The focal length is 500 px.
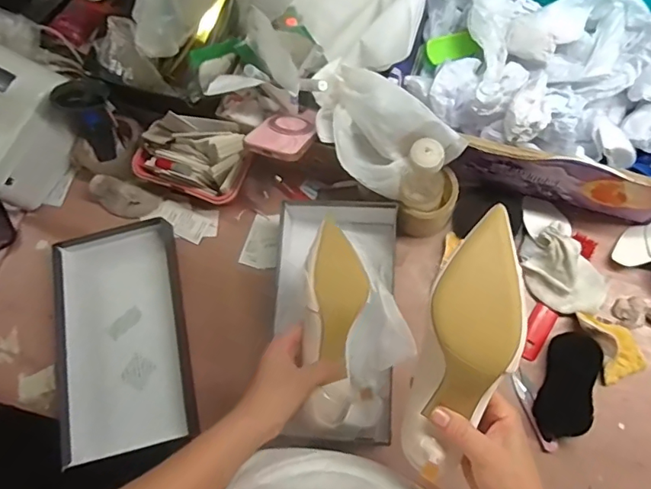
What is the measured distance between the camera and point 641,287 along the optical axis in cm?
65.8

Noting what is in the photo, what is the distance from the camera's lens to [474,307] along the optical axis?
376 mm

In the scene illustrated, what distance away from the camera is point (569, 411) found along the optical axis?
608 mm

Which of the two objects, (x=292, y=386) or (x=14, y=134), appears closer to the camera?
(x=292, y=386)

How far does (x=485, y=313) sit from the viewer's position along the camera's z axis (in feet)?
1.23

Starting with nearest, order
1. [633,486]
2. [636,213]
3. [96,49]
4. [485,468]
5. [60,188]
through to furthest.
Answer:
[485,468] → [633,486] → [636,213] → [96,49] → [60,188]

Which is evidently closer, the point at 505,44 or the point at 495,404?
the point at 495,404

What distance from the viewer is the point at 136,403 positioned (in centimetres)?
69.1

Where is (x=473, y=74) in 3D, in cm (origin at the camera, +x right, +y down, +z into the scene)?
(19.7, -22.6, 64.7)

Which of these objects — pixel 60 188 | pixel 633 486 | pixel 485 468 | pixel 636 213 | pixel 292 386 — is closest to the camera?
pixel 485 468

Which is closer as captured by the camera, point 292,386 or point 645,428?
point 292,386

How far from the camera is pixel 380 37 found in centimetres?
64.0

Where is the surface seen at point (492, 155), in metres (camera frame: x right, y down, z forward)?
(0.213, -0.113, 0.616)

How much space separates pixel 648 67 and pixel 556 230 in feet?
0.84

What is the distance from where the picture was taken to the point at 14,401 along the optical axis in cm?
71.6

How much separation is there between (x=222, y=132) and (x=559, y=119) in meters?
0.45

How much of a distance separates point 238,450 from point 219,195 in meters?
0.36

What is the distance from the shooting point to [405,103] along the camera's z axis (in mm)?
592

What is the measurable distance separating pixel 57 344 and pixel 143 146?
0.983ft

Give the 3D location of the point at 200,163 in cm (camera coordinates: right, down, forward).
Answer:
(-17.9, -11.8, 74.0)

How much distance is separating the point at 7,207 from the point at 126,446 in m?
0.41

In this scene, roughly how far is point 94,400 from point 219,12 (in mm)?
557

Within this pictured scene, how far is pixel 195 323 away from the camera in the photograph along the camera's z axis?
2.380 ft
